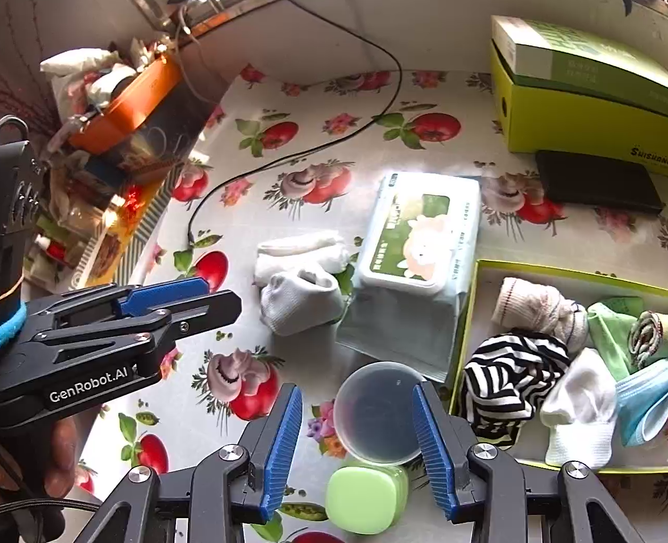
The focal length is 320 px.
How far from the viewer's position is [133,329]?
0.114 m

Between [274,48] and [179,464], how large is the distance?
2.137 feet

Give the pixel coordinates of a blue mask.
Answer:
[650,402]

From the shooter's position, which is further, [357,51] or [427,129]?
[357,51]

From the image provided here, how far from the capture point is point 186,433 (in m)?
0.302

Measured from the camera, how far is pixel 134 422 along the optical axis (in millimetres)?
336

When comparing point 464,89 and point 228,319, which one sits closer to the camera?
point 228,319

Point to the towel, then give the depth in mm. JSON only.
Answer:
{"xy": [298, 247], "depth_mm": 323}

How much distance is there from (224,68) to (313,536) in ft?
2.432

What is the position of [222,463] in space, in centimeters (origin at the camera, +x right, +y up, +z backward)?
(-3.1, -5.1, -7.1)

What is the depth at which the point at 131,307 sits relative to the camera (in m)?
0.162

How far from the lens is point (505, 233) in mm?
278

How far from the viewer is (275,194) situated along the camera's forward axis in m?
0.414

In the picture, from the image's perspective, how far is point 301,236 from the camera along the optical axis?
32.8 centimetres

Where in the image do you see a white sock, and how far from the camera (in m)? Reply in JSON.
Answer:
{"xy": [577, 407], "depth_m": 0.161}

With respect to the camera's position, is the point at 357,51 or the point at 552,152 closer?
the point at 552,152

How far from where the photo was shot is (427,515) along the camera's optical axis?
0.189m

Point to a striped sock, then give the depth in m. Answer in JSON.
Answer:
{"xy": [510, 376], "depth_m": 0.184}

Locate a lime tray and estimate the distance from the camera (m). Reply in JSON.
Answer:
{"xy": [536, 454], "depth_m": 0.174}

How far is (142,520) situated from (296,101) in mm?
601

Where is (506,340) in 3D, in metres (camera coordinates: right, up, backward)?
(0.124, -0.047, -0.201)

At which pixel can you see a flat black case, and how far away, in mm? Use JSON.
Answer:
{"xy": [598, 180], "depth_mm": 255}

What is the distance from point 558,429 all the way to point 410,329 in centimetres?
13.7
